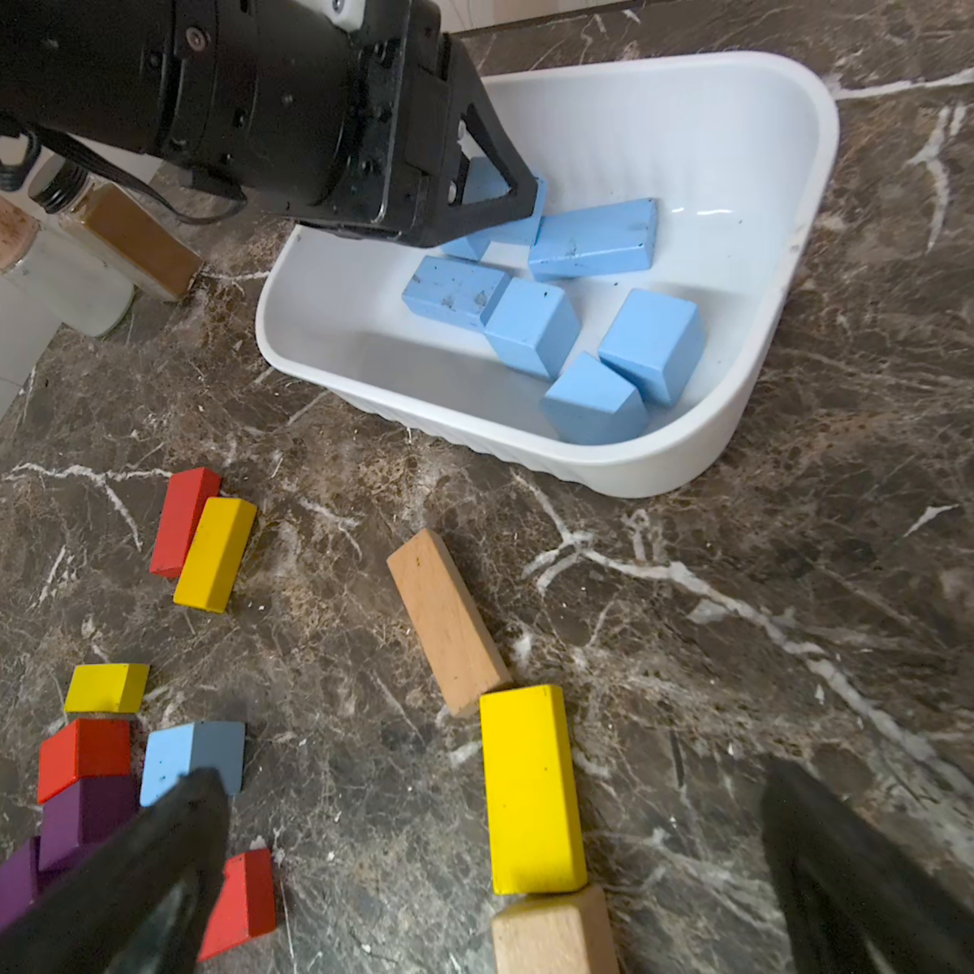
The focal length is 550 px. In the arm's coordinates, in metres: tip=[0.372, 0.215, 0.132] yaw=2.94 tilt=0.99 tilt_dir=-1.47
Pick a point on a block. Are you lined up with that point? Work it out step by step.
Block: at (454, 637)
Where the gripper would land if lowered vertically: (634, 784)
Error right in the picture ≈ -0.065 m
Error up in the picture ≈ 0.050 m
Picture right, in the arm's axes = (cos(yaw), sin(yaw)) = (cos(2.94), sin(2.94)) = (-0.980, 0.200)
Picture up, in the arm's axes = (-sin(yaw), cos(yaw)) = (-0.200, -0.980)
Move = error right × picture right + error up × picture up = -0.065 × (-0.980, 0.200) + 0.050 × (-0.200, -0.980) = (0.054, -0.062) m
Goal = tip + move = (0.372, 0.215) + (0.054, -0.062) = (0.426, 0.153) m
Distance to move = √(0.054² + (-0.062)²) = 0.082 m
Lined up (within 0.02 m)? 0.082 ≥ 0.02, so no
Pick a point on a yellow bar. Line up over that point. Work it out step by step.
Yellow bar: at (227, 519)
Where the gripper would land if lowered vertically: (634, 784)
Error right in the picture ≈ -0.214 m
Error up in the picture ≈ 0.124 m
Picture right, in the arm's axes = (cos(yaw), sin(yaw)) = (cos(2.94), sin(2.94)) = (-0.980, 0.200)
Picture up, in the arm's axes = (-sin(yaw), cos(yaw)) = (-0.200, -0.980)
Move = error right × picture right + error up × picture up = -0.214 × (-0.980, 0.200) + 0.124 × (-0.200, -0.980) = (0.185, -0.164) m
Goal = tip + move = (0.372, 0.215) + (0.185, -0.164) = (0.557, 0.051) m
Distance to move = √(0.185² + (-0.164)²) = 0.247 m
Lined up already (within 0.02 m)? 0.247 ≥ 0.02, so no
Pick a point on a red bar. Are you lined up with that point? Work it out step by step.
Red bar: at (195, 484)
Where the gripper would land if lowered vertically: (634, 784)
Error right in the picture ≈ -0.247 m
Error up in the picture ≈ 0.150 m
Picture right, in the arm's axes = (cos(yaw), sin(yaw)) = (cos(2.94), sin(2.94)) = (-0.980, 0.200)
Picture up, in the arm's axes = (-sin(yaw), cos(yaw)) = (-0.200, -0.980)
Move = error right × picture right + error up × picture up = -0.247 × (-0.980, 0.200) + 0.150 × (-0.200, -0.980) = (0.212, -0.196) m
Goal = tip + move = (0.372, 0.215) + (0.212, -0.196) = (0.584, 0.019) m
Distance to move = √(0.212² + (-0.196)²) = 0.289 m
Lined up (within 0.02 m)? 0.289 ≥ 0.02, so no
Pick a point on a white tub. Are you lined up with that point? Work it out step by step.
White tub: at (708, 133)
Where the gripper would land if lowered vertically: (634, 784)
Error right in the picture ≈ 0.065 m
Error up in the picture ≈ 0.230 m
Picture right, in the arm's axes = (cos(yaw), sin(yaw)) = (cos(2.94), sin(2.94)) = (-0.980, 0.200)
Picture up, in the arm's axes = (-sin(yaw), cos(yaw)) = (-0.200, -0.980)
Move = error right × picture right + error up × picture up = 0.065 × (-0.980, 0.200) + 0.230 × (-0.200, -0.980) = (-0.110, -0.212) m
Goal = tip + move = (0.372, 0.215) + (-0.110, -0.212) = (0.262, 0.003) m
Distance to move = √((-0.110)² + (-0.212)²) = 0.239 m
Lined up (within 0.02 m)? 0.239 ≥ 0.02, so no
